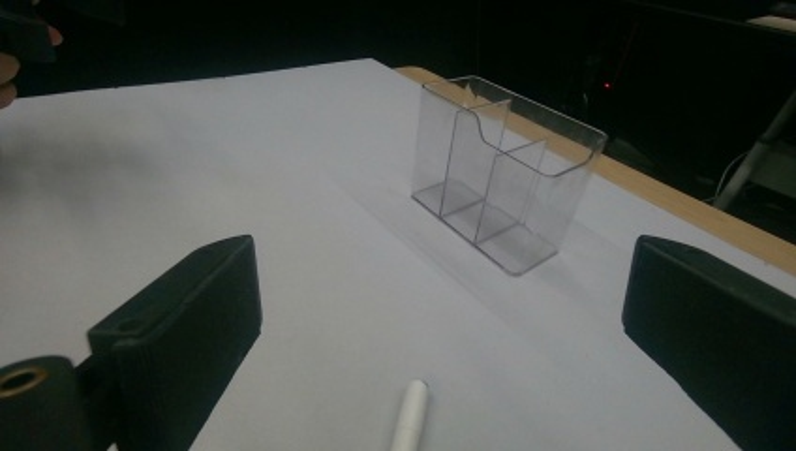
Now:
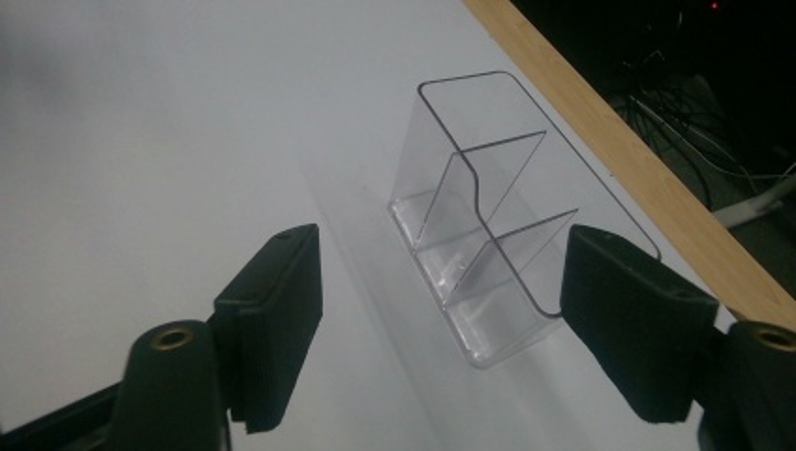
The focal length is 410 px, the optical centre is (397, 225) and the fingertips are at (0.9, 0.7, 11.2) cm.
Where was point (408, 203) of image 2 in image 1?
[426, 193]
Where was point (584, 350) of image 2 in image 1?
[592, 257]
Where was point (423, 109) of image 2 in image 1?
[428, 98]
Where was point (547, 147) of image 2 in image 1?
[515, 106]
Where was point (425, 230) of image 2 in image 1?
[444, 205]
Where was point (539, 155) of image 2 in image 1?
[512, 110]
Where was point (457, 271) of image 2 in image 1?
[475, 223]
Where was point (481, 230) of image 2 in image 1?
[490, 150]
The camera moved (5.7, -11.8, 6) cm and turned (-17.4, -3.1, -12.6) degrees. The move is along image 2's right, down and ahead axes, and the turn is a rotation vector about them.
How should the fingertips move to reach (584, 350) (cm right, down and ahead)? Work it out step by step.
Same point in image 1: (592, 257)
Lens distortion: small
Without the rotation = (592, 257) rotated by (17.4, 3.1, 12.6) degrees = (623, 178)
Parallax in y = 178 - 350 = -172 px
Pixels from centre = 178 - 225 = -47 px
Depth = (focal length * move down - pixels from centre * move ahead) / parallax = (410 * (-11.8) - (-47) * 6) / (-172) = (-4838 - (-282)) / (-172) = -4556 / (-172) = 26.5 cm
Right of the camera: about 12.2 cm
Down from the camera: about 8.2 cm
From the fingertips = (right, down, depth) - fingertips = (12.2, 8.2, 26.5) - (0.9, 0.7, 11.2) = (11.3, 7.5, 15.3) cm
If I closed now, would that point be between the fingertips? no
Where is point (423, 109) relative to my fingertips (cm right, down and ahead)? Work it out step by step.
Same point in image 1: (428, 98)
Lens distortion: small
Without the rotation = (428, 98) rotated by (17.4, 3.1, 12.6) degrees = (504, -44)
Parallax in y = -44 - 109 = -153 px
Pixels from centre = -44 - 225 = -269 px
Depth = (focal length * move down - pixels from centre * move ahead) / parallax = (410 * (-11.8) - (-269) * 6) / (-153) = (-4838 - (-1614)) / (-153) = -3224 / (-153) = 21.1 cm
Right of the camera = (x - centre x) * depth / focal length = (423 - 397) * 21.1 / 410 = 1.3 cm
Down from the camera = (y - centre y) * depth / focal length = (109 - 225) * 21.1 / 410 = -6.0 cm
From the fingertips = (right, down, depth) - fingertips = (1.3, -6.0, 21.1) - (0.9, 0.7, 11.2) = (0.4, -6.7, 9.9) cm
If I closed now, would that point be between the fingertips? no
